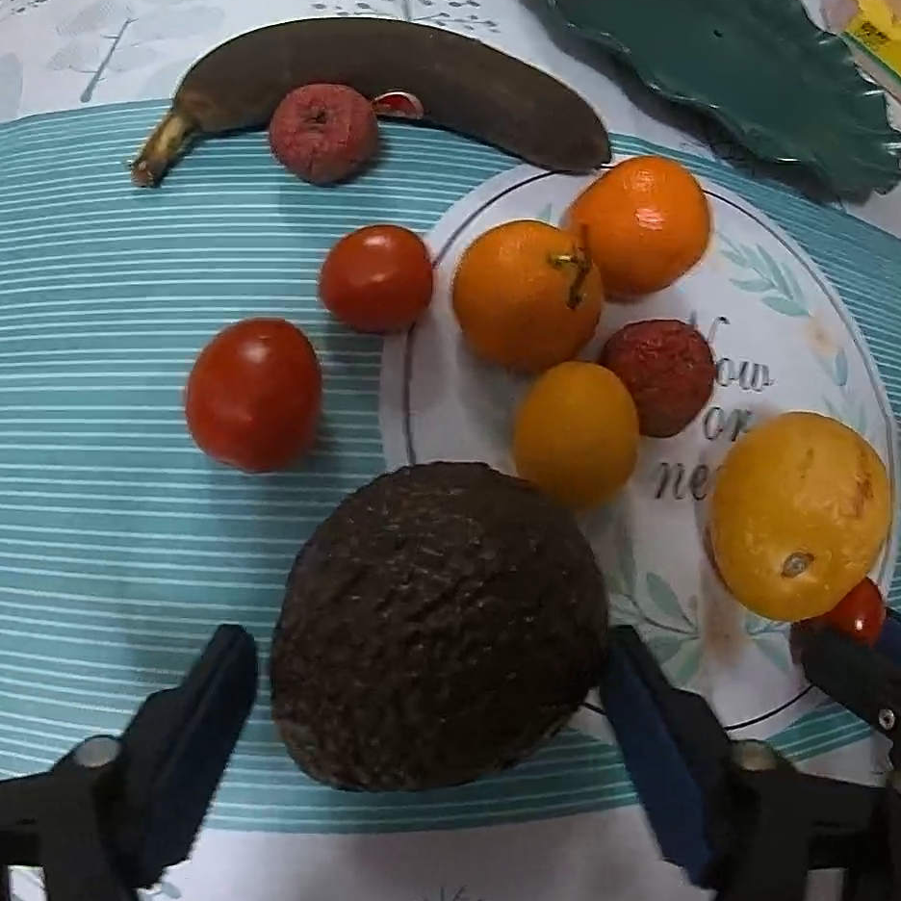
**Question:** If a second camera were placed far out along the first camera's view direction, facing back at it, which object would it see as more distant, the dark avocado or the blackened banana?
**Answer:** the dark avocado

**Question:** If you index the photo as a matrix with rows counted from the top, does the dark avocado sit in a later row than the blackened banana?
**Answer:** yes

**Question:** Moving your eyes downward from the top of the picture, which do you hit first: the dark avocado or the blackened banana?
**Answer:** the blackened banana

**Question:** In a per-half count of items, which half's total, left or right, does the printed white plate @ (798, 312) add to?
**Answer:** right

